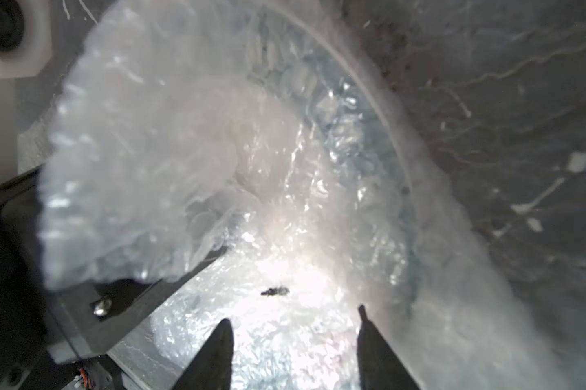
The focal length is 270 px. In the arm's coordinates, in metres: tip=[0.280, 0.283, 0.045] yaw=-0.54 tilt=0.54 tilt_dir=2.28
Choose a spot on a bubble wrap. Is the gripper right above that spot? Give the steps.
Bubble wrap: pixel (347, 216)
Where the gripper would land: (338, 280)
Error right in the image ≈ 0.002 m
Error up in the image ≈ 0.029 m
Image right, in the arm's axes = (cos(yaw), sin(yaw)) = (cos(-0.54), sin(-0.54)) = (0.858, -0.514)
Image up, in the arm's axes = (-sin(yaw), cos(yaw)) = (0.514, 0.858)
Move = error right × image right + error up × image up = 0.002 × (0.858, -0.514) + 0.029 × (0.514, 0.858) = (0.017, 0.024) m
Target = tip + move = (0.280, 0.283) + (0.017, 0.024) = (0.297, 0.307) m
Length of the move = √(0.017² + 0.024²) = 0.029 m
Lined up (within 0.02 m)? 0.029 ≥ 0.02, so no
